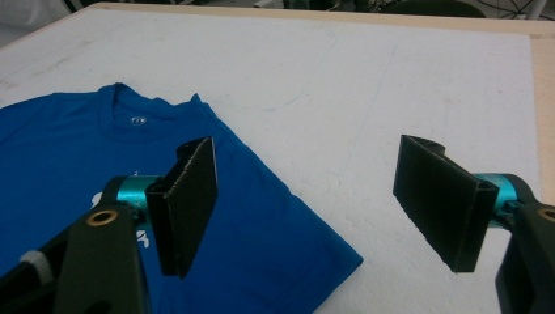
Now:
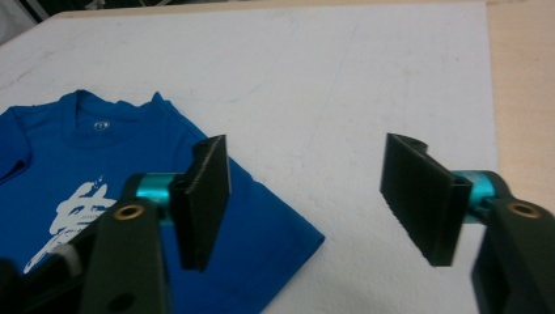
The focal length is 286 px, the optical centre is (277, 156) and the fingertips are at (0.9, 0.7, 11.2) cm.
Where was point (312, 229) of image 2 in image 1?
[351, 250]
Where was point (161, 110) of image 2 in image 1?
[200, 112]
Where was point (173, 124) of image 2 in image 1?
[210, 128]
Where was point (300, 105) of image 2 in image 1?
[338, 121]
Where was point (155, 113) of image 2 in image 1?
[193, 114]
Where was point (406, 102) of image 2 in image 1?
[446, 131]
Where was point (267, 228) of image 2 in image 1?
[304, 244]
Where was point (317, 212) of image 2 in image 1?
[354, 233]
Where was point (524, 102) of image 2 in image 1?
out of view
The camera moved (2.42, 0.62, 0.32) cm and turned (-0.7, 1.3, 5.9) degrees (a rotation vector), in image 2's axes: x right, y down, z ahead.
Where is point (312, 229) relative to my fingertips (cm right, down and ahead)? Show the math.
In image 1: (351, 250)
Lens distortion: small
Corrected for the turn = (351, 250) rotated by (0.7, -1.3, -5.9) degrees = (353, 238)
Shift in x = 353 - 312 = 41 px
Pixels from centre = 353 - 277 = 76 px
Depth = (focal length * move right - pixels from centre * move ahead) / shift = (286 * 2.42 - 76 * 0.32) / 41 = (692.12 - 24.32) / 41 = 667.8 / 41 = 16.3 cm
Right of the camera = (x - centre x) * depth / focal length = (312 - 277) * 16.3 / 286 = 2.0 cm
Down from the camera = (y - centre y) * depth / focal length = (229 - 156) * 16.3 / 286 = 4.2 cm
From the fingertips = (right, down, depth) - fingertips = (2.0, 4.2, 16.3) - (0.9, 0.7, 11.2) = (1.1, 3.5, 5.1) cm
Between the fingers? no
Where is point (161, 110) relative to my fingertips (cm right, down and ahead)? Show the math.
In image 1: (200, 112)
Lens distortion: small
Corrected for the turn = (200, 112) rotated by (0.7, -1.3, -5.9) degrees = (189, 117)
Shift in x = 189 - 161 = 28 px
Pixels from centre = 189 - 277 = -88 px
Depth = (focal length * move right - pixels from centre * move ahead) / shift = (286 * 2.42 - (-88) * 0.32) / 28 = (692.12 - (-28.16)) / 28 = 720.28 / 28 = 25.7 cm
Right of the camera = (x - centre x) * depth / focal length = (161 - 277) * 25.7 / 286 = -10.4 cm
Down from the camera = (y - centre y) * depth / focal length = (110 - 156) * 25.7 / 286 = -4.1 cm
From the fingertips = (right, down, depth) - fingertips = (-10.4, -4.1, 25.7) - (0.9, 0.7, 11.2) = (-11.3, -4.8, 14.5) cm
Between the fingers? no
